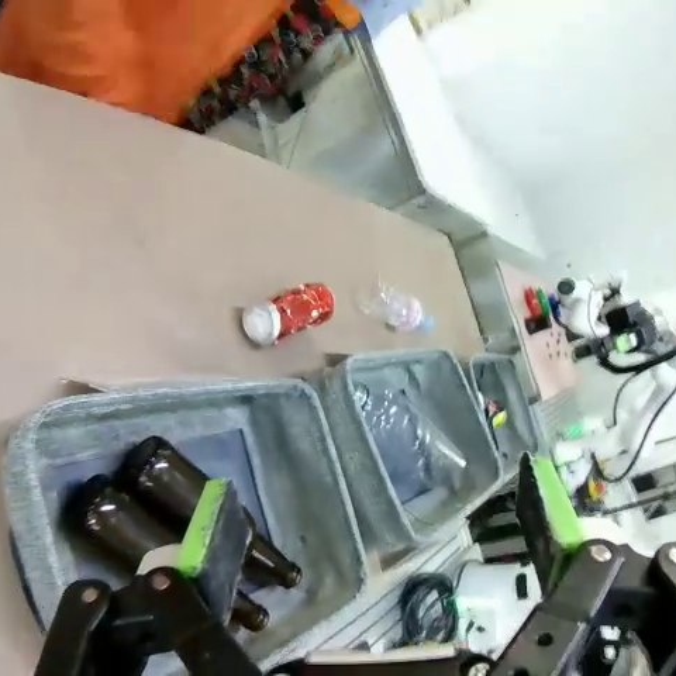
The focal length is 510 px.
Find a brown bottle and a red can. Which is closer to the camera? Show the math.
Brown bottle: pixel (155, 472), depth ~ 34.8 cm
Red can: pixel (299, 309), depth ~ 57.8 cm
Comparison: 34.8 < 57.8
Closer to the camera: brown bottle
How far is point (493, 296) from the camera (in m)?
3.115
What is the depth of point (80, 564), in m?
0.313
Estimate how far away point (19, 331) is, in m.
0.335
